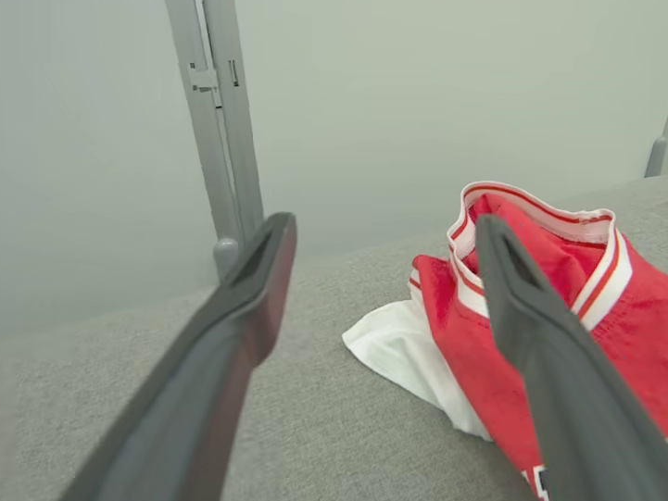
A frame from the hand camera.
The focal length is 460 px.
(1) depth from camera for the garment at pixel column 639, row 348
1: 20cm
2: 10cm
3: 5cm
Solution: 1
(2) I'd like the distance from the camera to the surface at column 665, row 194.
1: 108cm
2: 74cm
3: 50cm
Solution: 3
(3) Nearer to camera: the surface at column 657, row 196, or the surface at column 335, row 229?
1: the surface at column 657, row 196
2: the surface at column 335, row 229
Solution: 1
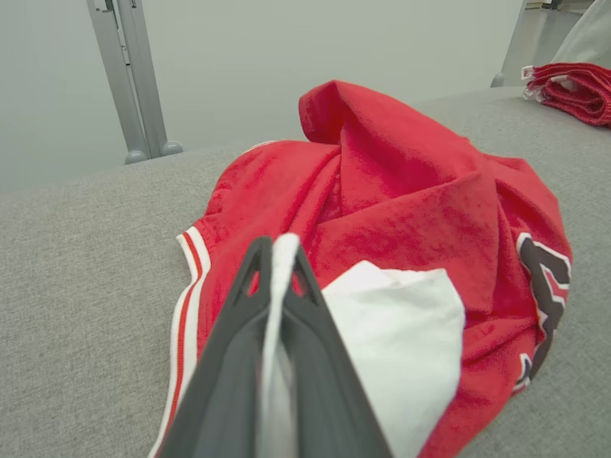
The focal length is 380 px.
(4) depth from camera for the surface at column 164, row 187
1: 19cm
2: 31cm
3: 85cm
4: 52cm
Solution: 2
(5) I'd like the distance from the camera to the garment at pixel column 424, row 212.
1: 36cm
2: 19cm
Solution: 2
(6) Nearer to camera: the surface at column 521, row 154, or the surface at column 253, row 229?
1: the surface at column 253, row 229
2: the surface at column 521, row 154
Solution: 1
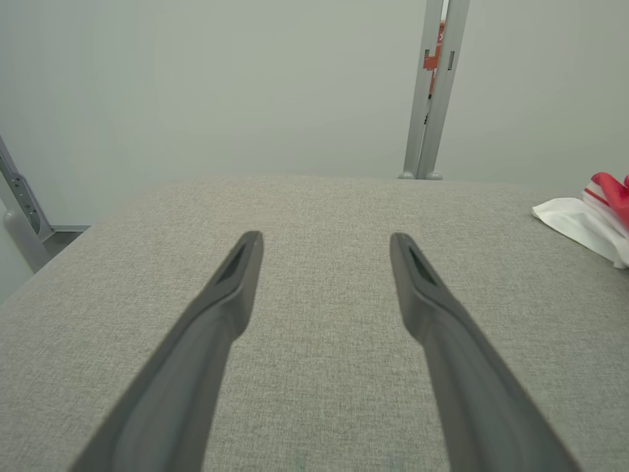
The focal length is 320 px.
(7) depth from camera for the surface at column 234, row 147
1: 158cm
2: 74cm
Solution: 2
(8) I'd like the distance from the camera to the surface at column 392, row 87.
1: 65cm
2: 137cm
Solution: 1
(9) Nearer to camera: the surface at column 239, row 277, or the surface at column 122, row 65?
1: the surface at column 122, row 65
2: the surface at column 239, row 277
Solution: 2
